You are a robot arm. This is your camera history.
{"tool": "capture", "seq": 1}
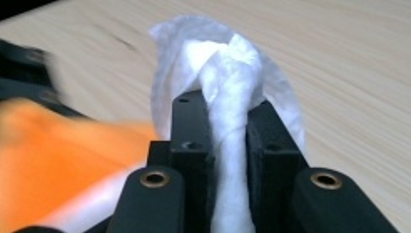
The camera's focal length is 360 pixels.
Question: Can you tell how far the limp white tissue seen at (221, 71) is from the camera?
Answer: It's roughly 0.10 m from the lens.

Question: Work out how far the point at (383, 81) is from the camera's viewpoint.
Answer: That's 0.33 m.

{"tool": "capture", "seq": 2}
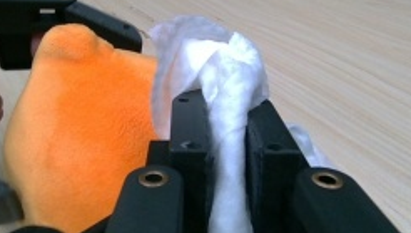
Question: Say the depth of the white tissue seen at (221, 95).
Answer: It's about 0.10 m away.

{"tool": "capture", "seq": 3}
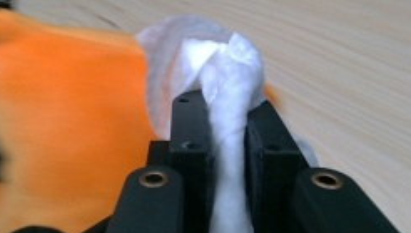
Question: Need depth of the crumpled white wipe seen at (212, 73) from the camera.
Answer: Somewhere near 0.11 m.

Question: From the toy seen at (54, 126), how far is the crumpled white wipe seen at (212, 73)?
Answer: Close to 0.05 m.

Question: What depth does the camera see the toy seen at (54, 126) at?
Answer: About 0.11 m.

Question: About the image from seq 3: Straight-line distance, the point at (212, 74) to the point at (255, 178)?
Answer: That's roughly 0.04 m.

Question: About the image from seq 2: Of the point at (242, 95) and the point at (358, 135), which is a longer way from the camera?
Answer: Looks like the point at (358, 135).

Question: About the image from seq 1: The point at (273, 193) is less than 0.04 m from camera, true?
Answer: No.

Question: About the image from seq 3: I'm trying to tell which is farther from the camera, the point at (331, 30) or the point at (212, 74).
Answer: The point at (331, 30), it's more distant.

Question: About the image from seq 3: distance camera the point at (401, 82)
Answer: Depth: 0.27 m.

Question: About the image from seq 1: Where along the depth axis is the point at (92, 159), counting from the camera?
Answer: Somewhere near 0.11 m.

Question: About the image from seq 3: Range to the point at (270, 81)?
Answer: I'd estimate 0.29 m.

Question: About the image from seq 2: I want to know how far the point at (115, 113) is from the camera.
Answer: Maybe 0.11 m.

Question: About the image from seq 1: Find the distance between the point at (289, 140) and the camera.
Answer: It's roughly 0.08 m from the lens.

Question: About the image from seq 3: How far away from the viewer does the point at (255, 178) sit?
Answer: Roughly 0.08 m from the viewpoint.

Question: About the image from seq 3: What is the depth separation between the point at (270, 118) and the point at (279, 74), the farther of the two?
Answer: by 0.21 m

